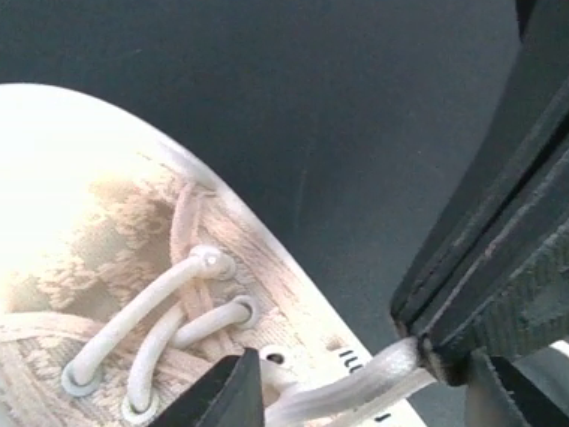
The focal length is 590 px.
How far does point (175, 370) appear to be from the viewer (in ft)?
0.49

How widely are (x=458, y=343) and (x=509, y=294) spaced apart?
0.01 metres

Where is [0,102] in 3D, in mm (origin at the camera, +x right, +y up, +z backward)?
(-76, 30, -168)

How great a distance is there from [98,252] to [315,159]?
0.344 feet

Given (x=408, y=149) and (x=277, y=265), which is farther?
(x=408, y=149)

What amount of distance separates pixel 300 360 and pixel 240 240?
0.127 ft

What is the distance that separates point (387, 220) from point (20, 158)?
0.14 metres

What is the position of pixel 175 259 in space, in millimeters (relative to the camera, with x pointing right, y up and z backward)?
(-29, -12, -165)

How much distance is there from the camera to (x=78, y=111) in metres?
0.17

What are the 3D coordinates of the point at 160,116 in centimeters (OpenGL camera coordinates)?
(-4.8, 3.9, -23.9)

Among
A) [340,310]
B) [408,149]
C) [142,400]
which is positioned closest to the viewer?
[142,400]

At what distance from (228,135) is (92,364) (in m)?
0.12

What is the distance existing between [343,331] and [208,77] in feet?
0.44

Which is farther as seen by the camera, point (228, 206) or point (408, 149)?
point (408, 149)

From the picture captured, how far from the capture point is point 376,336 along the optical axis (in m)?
0.22

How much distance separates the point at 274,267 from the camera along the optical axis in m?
0.18

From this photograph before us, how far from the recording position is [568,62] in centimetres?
8.9

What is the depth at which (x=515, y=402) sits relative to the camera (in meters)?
0.07

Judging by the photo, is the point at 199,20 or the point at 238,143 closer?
the point at 238,143

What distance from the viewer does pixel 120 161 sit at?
0.17 meters

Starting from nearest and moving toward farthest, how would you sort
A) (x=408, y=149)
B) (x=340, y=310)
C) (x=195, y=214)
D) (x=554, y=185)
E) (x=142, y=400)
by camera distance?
(x=554, y=185)
(x=142, y=400)
(x=195, y=214)
(x=340, y=310)
(x=408, y=149)

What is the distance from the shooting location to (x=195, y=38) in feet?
0.86

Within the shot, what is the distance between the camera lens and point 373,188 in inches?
9.87
